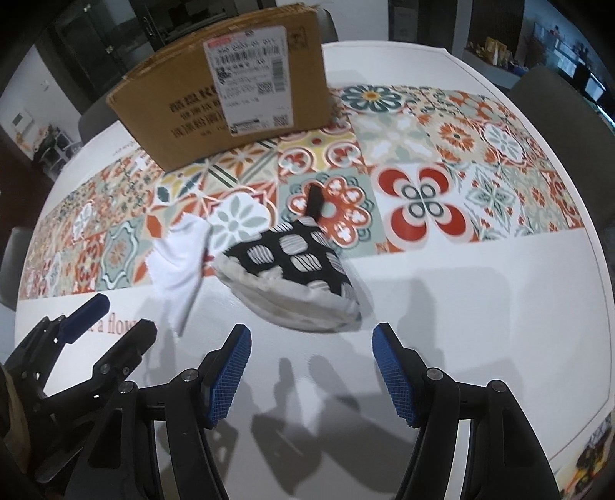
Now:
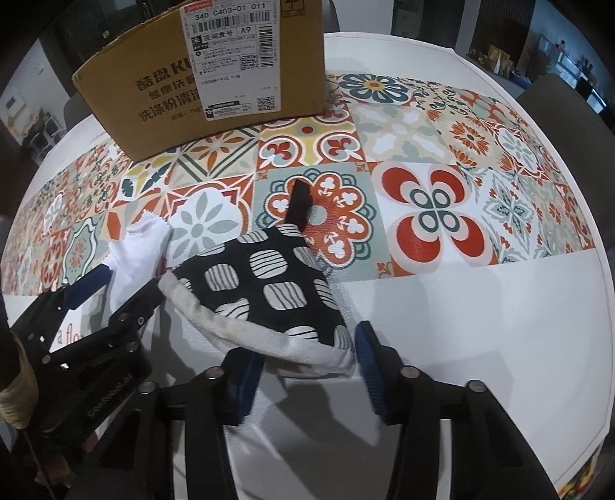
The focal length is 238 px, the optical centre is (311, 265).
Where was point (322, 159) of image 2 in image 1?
[330, 165]
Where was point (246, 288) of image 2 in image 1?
[279, 260]
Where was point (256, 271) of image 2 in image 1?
[284, 249]
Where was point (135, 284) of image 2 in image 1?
[182, 271]
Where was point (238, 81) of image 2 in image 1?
[257, 104]
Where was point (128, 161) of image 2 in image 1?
[160, 171]
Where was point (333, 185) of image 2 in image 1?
[339, 186]
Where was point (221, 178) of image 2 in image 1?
[249, 184]
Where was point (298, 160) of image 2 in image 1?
[311, 168]
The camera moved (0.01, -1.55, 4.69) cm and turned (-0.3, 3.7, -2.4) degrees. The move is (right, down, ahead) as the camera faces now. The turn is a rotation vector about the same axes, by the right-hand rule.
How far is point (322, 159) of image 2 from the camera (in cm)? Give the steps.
Same point in image 1: (330, 165)
Lens distortion: too large to triangulate
Depth ≈ 18.0 cm
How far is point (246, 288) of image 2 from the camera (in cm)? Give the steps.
Same point in image 1: (279, 260)
Lens distortion: small
Without the rotation = (279, 260) rotated by (0.3, -3.7, 2.4) degrees = (263, 257)
Shift in y = 257 - 288 = -31 px
Pixels from centre = 257 - 265 = -8 px
Depth = (focal length × move down - pixels from centre × move ahead) / shift = (238 × (-1.55) - (-8) × 4.69) / (-31) = (-368.9 - (-37.52)) / (-31) = -331.38 / (-31) = 10.7 cm
